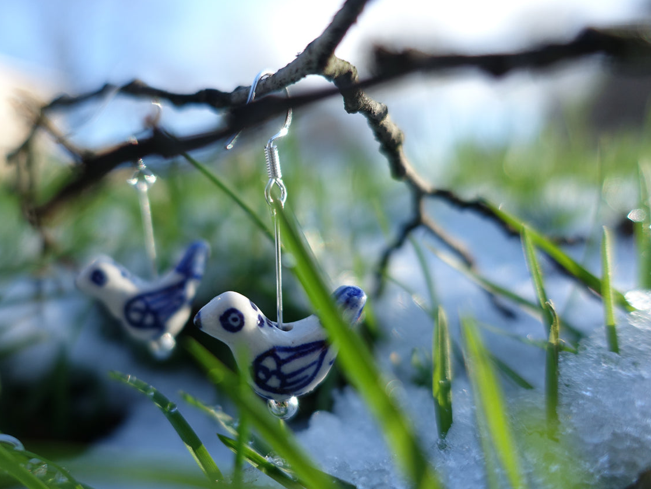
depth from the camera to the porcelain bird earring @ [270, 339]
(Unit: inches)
3.3
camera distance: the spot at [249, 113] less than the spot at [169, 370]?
Yes.
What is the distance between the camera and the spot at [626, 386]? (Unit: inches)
2.7
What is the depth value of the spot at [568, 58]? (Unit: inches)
2.7
